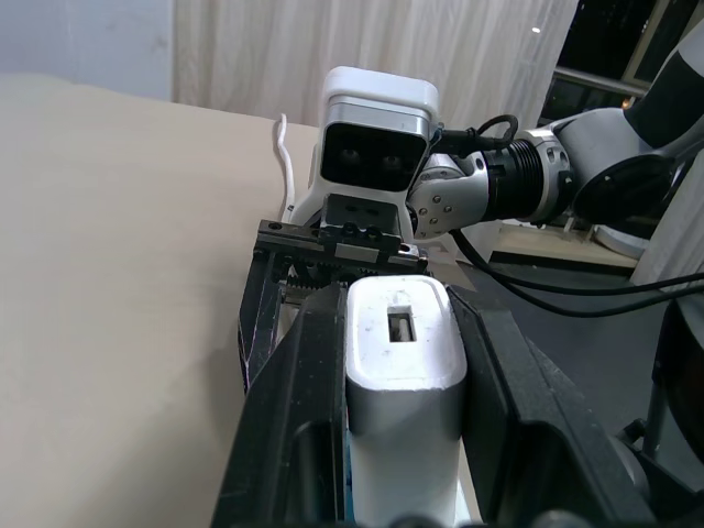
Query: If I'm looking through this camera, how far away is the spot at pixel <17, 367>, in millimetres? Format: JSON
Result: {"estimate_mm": 166}
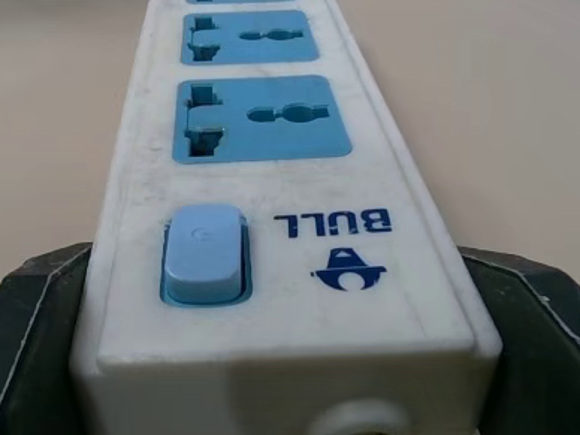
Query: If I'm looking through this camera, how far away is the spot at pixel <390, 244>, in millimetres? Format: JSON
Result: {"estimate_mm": 88}
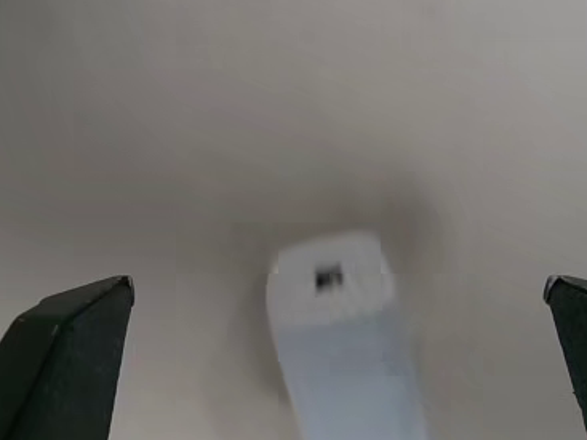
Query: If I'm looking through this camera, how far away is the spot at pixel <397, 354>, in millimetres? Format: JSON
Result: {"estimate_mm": 100}
